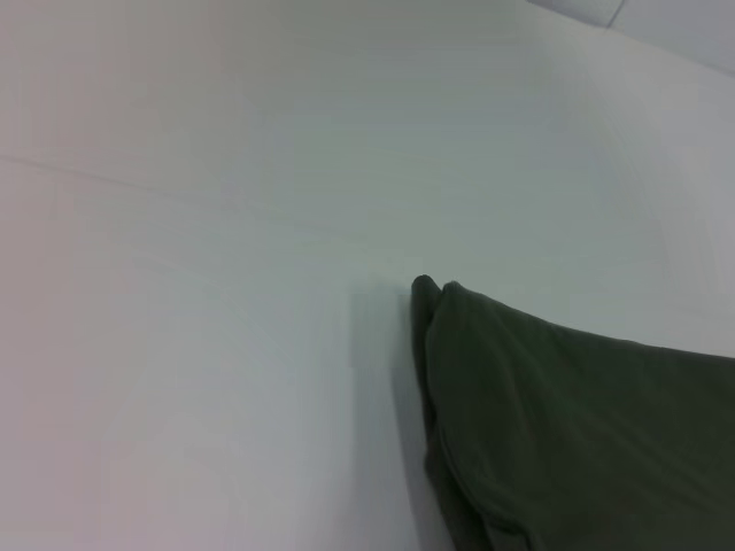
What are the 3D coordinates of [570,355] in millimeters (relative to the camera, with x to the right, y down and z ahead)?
(108, 39, 361)

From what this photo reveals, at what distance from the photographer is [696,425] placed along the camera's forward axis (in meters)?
0.356

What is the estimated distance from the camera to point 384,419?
283mm

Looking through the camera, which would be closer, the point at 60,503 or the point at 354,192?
the point at 60,503

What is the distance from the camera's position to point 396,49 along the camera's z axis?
593 millimetres

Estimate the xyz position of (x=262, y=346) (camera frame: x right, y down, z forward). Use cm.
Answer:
(-4.0, 2.7, 28.7)

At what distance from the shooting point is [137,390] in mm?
250

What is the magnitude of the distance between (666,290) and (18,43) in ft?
1.350

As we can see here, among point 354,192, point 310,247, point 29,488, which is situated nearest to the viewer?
point 29,488

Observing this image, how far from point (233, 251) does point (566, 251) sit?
225mm

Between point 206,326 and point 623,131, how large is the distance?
1.662 feet

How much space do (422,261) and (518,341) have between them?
0.067 metres

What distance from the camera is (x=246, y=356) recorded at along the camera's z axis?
28.0 centimetres

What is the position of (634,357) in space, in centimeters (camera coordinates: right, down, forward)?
(14.7, 4.2, 37.9)

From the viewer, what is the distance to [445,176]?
0.459m

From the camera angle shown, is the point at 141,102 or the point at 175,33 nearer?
the point at 141,102

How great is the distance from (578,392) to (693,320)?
146mm

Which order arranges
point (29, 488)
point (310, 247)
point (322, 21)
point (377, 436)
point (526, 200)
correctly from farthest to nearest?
point (322, 21), point (526, 200), point (310, 247), point (377, 436), point (29, 488)

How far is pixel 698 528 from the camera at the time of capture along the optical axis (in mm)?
302

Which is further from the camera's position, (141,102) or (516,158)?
(516,158)

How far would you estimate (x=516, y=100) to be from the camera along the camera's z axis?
2.005ft

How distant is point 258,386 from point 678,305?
0.980ft

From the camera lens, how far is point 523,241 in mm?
435
